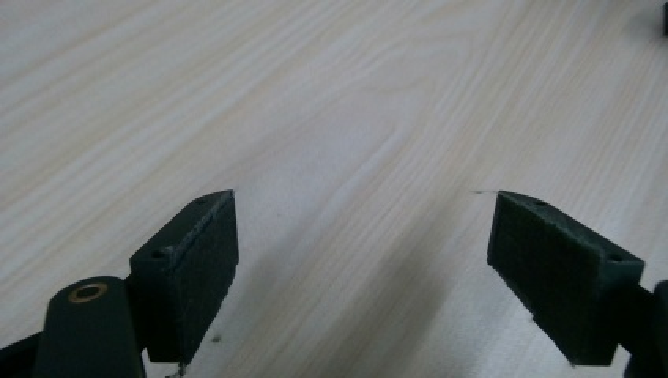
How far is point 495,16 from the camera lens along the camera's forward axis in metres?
0.175

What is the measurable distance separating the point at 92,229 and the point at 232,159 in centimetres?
5.5

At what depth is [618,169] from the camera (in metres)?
0.139

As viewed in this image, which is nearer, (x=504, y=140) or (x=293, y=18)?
(x=504, y=140)

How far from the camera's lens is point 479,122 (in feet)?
0.479

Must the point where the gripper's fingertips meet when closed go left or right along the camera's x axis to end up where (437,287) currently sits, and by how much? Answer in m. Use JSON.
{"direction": "right", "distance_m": 0.025}

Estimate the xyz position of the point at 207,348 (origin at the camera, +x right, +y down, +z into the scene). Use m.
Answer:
(-0.039, 0.051, 0.107)

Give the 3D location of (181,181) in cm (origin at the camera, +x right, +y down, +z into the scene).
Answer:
(-5.7, -0.2, 12.9)

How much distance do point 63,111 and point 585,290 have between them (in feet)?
0.606

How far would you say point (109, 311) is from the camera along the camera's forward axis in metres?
0.056

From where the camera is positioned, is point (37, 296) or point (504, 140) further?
point (504, 140)

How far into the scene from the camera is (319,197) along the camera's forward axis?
0.129m

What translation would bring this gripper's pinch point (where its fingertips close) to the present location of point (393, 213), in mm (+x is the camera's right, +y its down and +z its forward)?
(12, 3, 15)

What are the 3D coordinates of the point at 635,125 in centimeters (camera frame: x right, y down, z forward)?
(13.3, -2.8, 14.8)

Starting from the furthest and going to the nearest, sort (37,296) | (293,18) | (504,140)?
(293,18) > (504,140) > (37,296)

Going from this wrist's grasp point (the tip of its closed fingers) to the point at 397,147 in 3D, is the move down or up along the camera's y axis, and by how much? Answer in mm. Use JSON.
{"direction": "up", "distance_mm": 23}

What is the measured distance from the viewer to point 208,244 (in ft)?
0.257

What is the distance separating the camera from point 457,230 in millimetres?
125

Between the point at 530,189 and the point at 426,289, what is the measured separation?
59 mm

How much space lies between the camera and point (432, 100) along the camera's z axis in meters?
0.150

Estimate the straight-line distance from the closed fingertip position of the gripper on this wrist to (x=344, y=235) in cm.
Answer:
1.6

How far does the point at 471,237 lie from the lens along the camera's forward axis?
0.409ft

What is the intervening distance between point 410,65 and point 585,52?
0.089 metres

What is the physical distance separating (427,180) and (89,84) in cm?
14.9

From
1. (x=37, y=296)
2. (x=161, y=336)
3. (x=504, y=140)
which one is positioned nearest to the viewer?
(x=161, y=336)

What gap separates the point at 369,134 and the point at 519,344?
0.300 ft

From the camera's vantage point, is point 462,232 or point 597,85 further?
point 597,85
